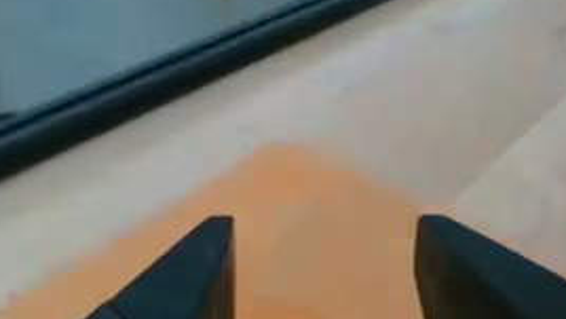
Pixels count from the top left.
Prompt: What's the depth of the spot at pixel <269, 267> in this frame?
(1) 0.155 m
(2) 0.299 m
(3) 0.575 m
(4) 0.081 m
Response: 2

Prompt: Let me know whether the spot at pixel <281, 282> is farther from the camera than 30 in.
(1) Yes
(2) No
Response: 2

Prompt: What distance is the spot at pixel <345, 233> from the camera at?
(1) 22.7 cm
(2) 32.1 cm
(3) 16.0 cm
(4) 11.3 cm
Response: 2

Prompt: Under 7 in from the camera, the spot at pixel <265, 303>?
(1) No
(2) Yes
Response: 1

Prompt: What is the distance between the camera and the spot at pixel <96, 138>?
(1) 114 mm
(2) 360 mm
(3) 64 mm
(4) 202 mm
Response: 2

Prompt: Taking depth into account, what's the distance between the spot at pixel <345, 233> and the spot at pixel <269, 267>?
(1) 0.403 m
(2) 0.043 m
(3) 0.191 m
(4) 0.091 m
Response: 2

